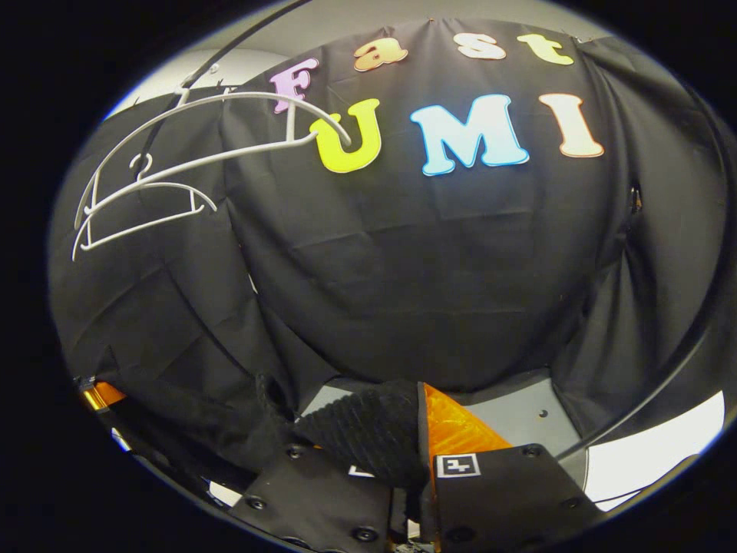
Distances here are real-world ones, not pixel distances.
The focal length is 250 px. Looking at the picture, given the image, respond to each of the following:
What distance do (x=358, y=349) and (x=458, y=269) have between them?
601 millimetres

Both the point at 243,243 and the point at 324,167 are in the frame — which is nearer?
the point at 324,167

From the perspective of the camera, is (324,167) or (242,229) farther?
(242,229)

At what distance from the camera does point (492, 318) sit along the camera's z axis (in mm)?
799

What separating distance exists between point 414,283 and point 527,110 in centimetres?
79.9

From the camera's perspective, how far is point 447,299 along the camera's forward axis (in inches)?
33.00

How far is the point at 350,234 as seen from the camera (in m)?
0.89

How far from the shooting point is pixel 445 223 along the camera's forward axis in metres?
0.75

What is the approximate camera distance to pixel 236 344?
41.42 inches

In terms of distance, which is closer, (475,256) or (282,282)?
(475,256)

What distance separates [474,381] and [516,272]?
2.020ft

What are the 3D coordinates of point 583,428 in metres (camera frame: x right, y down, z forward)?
(0.851, 0.741, 0.524)

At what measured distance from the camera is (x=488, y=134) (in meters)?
0.57

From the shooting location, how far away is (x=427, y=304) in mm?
875

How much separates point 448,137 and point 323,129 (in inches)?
19.06

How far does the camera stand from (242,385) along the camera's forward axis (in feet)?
3.23

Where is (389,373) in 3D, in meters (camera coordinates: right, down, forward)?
(0.085, 0.516, 1.071)
